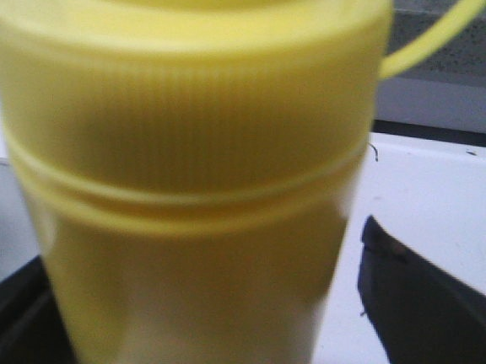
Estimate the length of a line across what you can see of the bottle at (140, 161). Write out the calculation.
Physical size ≈ 16.0 cm
Edge pixels: (11, 161), (359, 161)
Size in the image = 359 - 11 = 348 px
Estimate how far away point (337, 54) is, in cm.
18.4
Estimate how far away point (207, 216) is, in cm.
11.8
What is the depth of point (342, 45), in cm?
18.9
